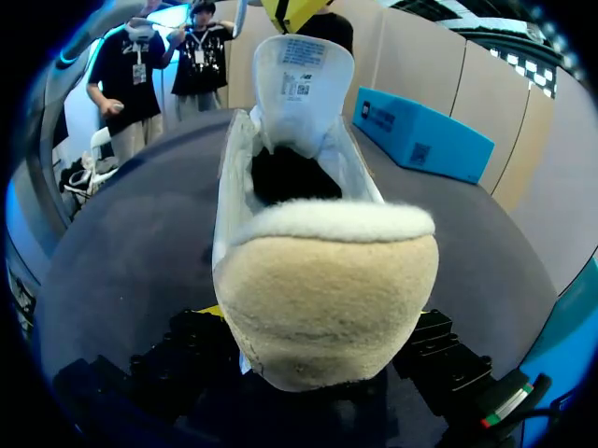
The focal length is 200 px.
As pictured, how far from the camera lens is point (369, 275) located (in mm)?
45

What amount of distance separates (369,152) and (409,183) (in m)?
0.131

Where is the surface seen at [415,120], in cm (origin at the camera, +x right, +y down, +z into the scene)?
(19.7, -20.8, 29.7)

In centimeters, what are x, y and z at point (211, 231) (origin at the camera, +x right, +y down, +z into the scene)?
(-10.1, 0.2, 18.0)

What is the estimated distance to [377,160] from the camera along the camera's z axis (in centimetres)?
37.3

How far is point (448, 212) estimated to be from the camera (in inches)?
10.49

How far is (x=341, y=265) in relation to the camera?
0.044 metres

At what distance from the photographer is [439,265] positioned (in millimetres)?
182

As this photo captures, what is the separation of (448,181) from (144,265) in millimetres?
555

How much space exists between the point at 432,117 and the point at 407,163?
11.6 centimetres

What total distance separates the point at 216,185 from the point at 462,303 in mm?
328

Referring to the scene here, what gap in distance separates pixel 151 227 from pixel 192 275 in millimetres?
99

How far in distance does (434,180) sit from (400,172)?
8.9 cm

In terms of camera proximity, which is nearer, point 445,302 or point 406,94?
point 445,302

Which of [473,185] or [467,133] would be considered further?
[473,185]

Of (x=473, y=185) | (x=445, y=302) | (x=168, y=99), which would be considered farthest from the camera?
(x=168, y=99)

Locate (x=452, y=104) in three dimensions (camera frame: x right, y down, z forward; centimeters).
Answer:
(133.2, -119.1, 121.7)

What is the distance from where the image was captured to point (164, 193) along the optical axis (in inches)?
8.59

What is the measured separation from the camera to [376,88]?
1.373 metres

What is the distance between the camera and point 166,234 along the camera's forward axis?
16.9 centimetres

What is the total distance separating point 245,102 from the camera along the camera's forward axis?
4.832ft

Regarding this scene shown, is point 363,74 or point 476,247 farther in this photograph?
point 363,74

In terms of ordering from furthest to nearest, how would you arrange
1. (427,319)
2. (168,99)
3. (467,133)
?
(168,99) → (467,133) → (427,319)
